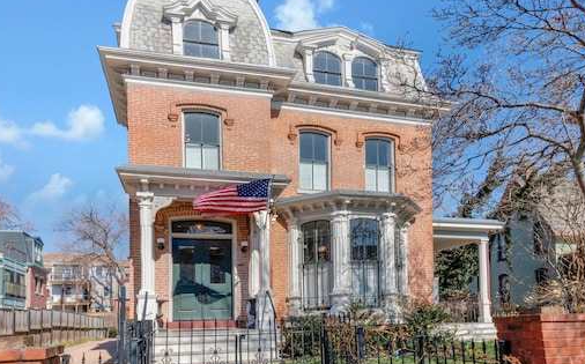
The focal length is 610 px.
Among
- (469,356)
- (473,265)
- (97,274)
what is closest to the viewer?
(469,356)

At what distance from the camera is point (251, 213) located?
1375 centimetres

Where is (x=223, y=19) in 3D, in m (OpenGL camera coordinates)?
(-1.88, 4.45, -16.55)

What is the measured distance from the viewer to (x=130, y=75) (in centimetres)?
1539

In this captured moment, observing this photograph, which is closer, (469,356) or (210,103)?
(469,356)

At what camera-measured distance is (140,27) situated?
15805 mm

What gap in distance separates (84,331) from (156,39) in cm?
2438

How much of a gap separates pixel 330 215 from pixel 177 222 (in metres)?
3.96

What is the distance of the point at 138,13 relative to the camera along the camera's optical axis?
16.0 meters

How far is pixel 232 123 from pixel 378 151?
16.3 ft

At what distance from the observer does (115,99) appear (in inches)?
697

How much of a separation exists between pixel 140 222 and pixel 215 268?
104 inches

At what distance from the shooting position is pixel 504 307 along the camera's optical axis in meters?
20.8

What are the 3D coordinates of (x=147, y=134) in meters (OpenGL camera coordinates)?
(-3.65, 1.19, -15.36)

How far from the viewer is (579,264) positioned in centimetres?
1216

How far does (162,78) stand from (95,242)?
115 ft

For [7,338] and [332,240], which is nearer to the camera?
[332,240]

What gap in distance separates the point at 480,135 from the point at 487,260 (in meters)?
10.9

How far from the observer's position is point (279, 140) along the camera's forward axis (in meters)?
17.3

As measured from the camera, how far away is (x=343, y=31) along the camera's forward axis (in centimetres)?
1876

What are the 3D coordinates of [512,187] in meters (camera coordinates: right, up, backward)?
(4.30, -0.11, -11.82)

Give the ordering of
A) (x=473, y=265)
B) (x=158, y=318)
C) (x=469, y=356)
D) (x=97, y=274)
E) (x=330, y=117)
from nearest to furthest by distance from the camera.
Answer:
(x=469, y=356)
(x=158, y=318)
(x=330, y=117)
(x=473, y=265)
(x=97, y=274)

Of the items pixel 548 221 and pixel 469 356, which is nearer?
pixel 469 356
